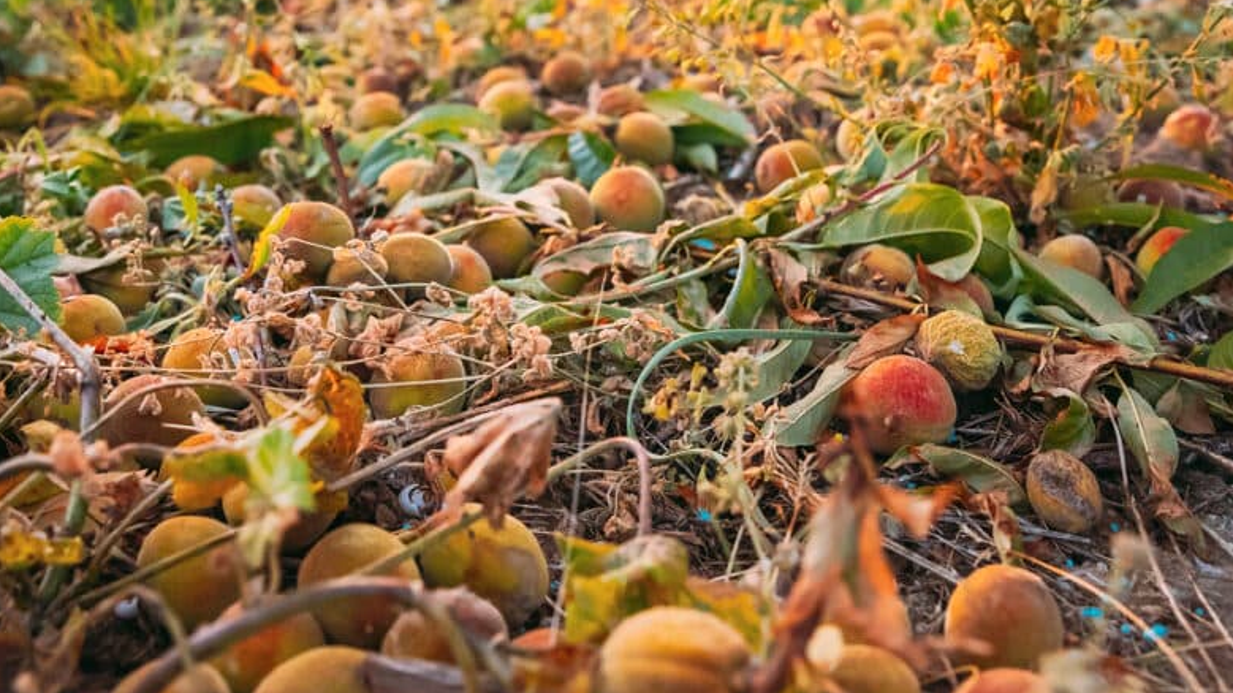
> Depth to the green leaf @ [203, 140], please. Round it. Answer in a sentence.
From the viewpoint of this photo, the green leaf @ [203, 140] is 111 cm away.
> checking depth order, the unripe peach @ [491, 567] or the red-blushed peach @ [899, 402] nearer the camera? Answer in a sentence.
Between the unripe peach @ [491, 567] and the red-blushed peach @ [899, 402], the one that comes first in depth is the unripe peach.
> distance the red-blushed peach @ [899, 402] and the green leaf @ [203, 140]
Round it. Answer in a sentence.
The actual distance between the red-blushed peach @ [899, 402] and the green leaf @ [203, 140] is close to 52 cm.
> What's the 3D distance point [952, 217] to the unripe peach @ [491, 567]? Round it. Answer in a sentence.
Measured point to point, point [952, 217] and the unripe peach @ [491, 567] are 34 cm apart.
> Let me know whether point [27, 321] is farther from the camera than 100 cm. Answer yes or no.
no
